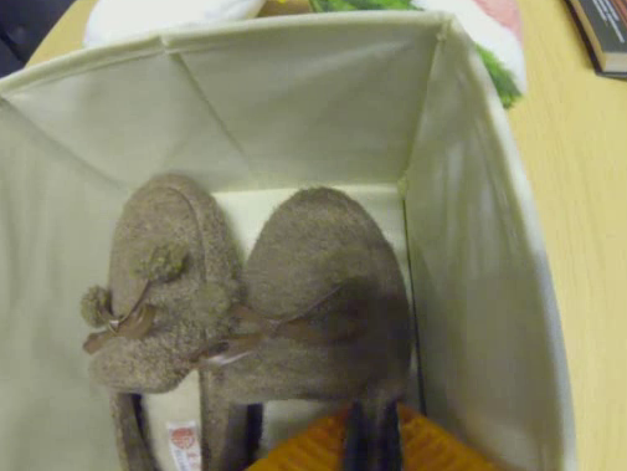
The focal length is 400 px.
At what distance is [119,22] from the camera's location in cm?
22.5

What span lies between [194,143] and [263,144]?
0.034 metres

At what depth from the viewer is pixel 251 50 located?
12.1cm

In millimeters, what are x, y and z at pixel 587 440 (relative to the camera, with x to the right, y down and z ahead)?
(169, 158, 181)

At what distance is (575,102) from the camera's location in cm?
27.1

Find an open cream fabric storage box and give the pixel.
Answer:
[29, 281]

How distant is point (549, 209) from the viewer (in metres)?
0.245

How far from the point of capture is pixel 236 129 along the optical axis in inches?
6.82

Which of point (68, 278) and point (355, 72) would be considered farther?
point (68, 278)

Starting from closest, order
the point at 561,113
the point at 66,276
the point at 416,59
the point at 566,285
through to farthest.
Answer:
1. the point at 416,59
2. the point at 66,276
3. the point at 566,285
4. the point at 561,113

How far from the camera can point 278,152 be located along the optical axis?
0.194m

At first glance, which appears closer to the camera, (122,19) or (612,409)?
(612,409)

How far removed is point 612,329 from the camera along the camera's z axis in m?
0.206

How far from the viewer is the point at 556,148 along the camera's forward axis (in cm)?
26.0

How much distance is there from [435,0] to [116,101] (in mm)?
177

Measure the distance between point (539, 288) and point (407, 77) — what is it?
10.1 cm

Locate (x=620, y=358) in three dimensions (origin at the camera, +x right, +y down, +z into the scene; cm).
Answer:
(20.0, 9.8, 19.8)

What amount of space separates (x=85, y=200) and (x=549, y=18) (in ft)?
1.463
